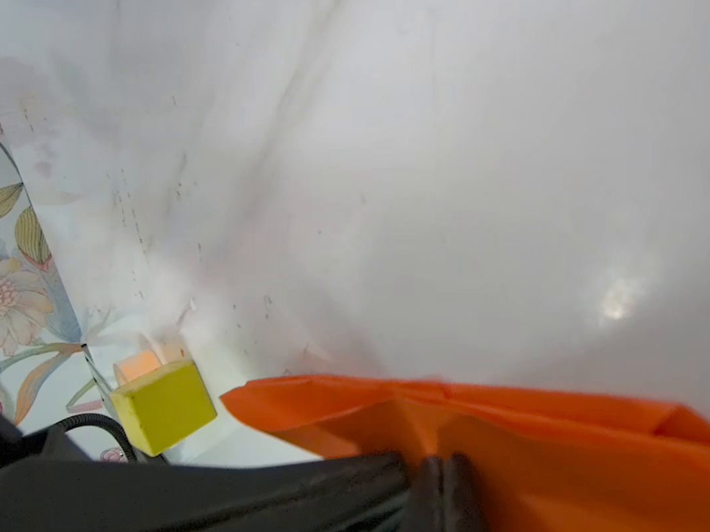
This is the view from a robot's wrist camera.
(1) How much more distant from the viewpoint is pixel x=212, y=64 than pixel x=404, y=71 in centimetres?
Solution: 5.1
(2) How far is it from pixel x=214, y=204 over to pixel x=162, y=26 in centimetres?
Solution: 5.0
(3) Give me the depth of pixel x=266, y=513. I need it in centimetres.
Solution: 9.6
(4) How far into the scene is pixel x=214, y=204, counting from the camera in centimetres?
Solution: 15.1
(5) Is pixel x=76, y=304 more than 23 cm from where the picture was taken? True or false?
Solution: true
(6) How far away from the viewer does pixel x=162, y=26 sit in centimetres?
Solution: 13.6
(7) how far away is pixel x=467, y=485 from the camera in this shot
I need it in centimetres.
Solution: 8.2
